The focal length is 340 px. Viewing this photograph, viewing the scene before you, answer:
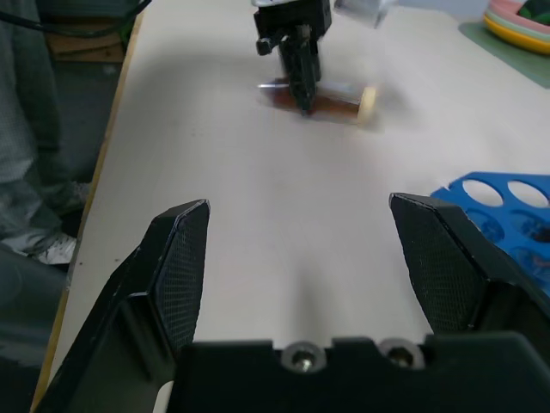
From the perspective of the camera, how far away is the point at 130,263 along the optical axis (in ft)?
0.221

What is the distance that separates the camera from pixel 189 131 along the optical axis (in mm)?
297

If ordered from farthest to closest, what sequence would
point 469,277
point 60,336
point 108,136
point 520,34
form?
point 520,34 > point 108,136 > point 60,336 > point 469,277

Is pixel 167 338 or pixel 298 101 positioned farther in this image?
pixel 298 101

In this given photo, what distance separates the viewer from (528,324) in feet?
0.194

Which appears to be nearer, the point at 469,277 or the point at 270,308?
the point at 469,277

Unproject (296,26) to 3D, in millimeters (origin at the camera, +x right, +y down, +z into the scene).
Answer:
(22, -151, 286)

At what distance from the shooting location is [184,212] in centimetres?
8.4

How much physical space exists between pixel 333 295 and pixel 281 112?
7.86 inches

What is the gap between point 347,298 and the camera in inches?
7.65

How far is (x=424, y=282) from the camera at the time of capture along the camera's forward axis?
83 millimetres

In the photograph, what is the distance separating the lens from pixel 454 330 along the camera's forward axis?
2.76 inches

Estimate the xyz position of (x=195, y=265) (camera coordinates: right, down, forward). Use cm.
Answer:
(-1.9, 1.5, 8.5)

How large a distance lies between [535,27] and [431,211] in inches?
25.37

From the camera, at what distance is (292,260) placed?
21.0cm

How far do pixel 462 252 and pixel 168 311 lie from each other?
5.9 centimetres

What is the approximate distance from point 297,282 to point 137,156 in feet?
0.522

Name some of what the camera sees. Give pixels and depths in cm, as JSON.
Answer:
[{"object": "held tube", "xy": [325, 95], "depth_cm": 33.4}]
